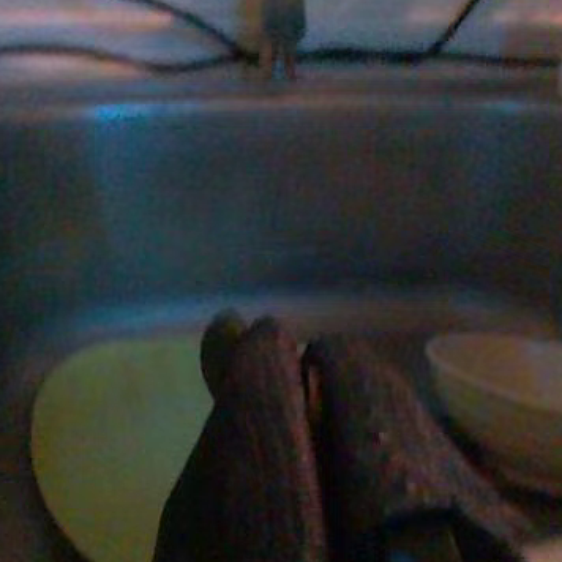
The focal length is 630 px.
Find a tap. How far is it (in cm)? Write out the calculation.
Pixel: (283, 2)
Endpoints: (262, 2), (303, 3)
Apparent size = √((303 - 262)² + (3 - 2)²) = 41 px
True size ≈ 2.7 cm
Distance from the camera = focal length · true size / apparent size = 630 · 2.7 / 41 = 41.5 cm
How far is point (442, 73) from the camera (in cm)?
48.3
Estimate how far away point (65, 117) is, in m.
0.379
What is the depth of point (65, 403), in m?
0.382
